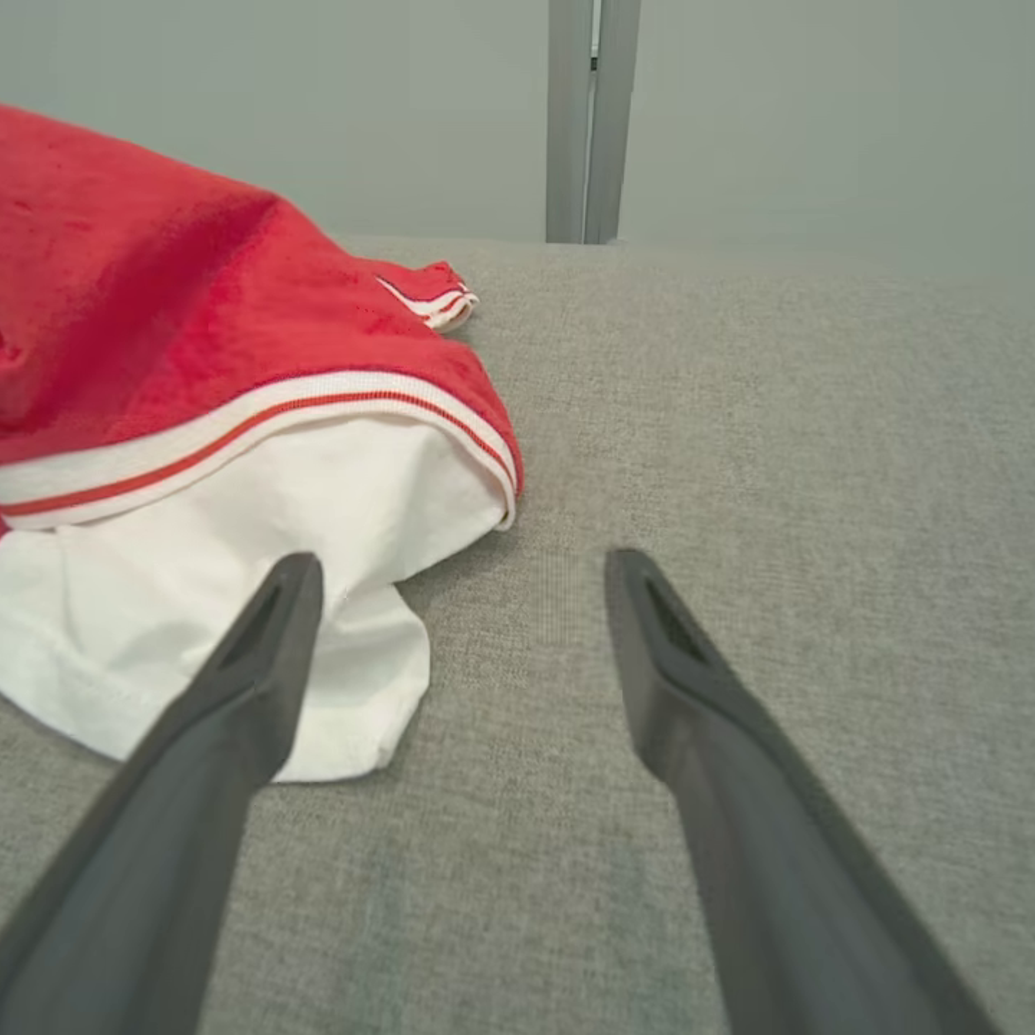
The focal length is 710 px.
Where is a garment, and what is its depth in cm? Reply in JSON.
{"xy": [191, 400], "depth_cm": 19.8}
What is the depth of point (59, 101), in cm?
73.4
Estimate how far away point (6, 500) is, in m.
0.185
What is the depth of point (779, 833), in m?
0.065
